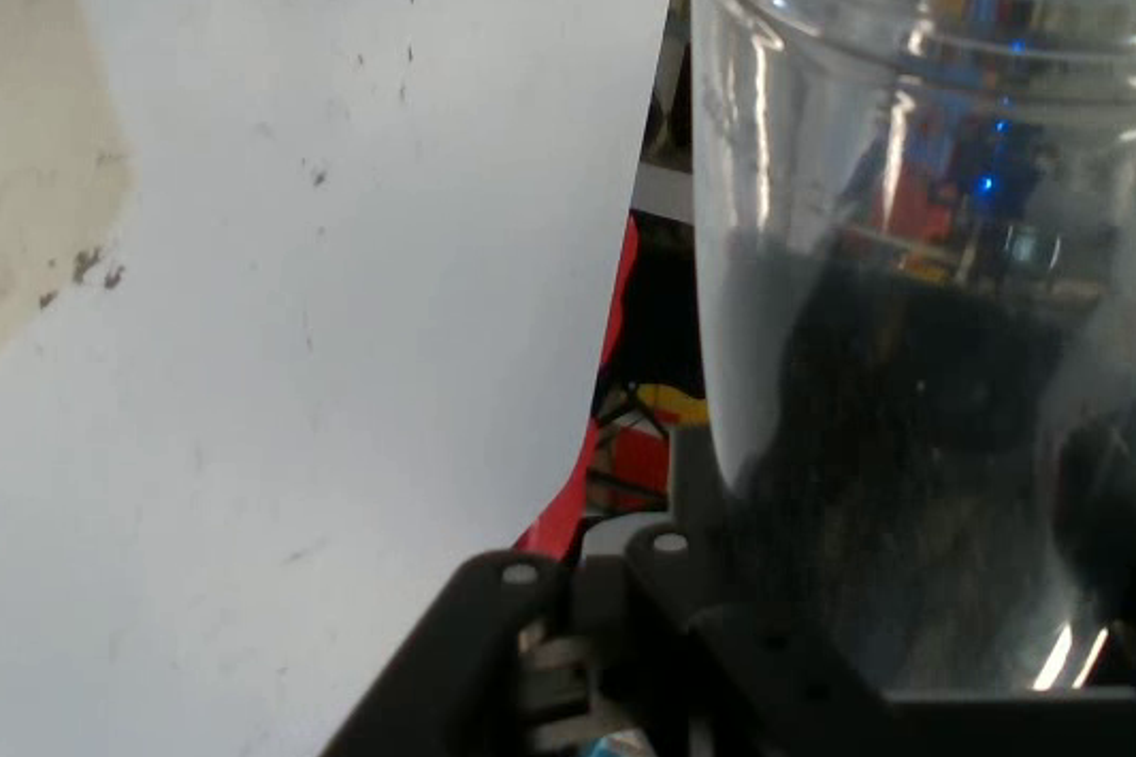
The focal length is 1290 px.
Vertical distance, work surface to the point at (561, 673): 14.8 cm.
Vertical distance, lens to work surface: 17.6 cm.
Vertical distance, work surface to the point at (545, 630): 14.6 cm.
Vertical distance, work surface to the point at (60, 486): 0.0 cm.
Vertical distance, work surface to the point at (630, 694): 15.4 cm.
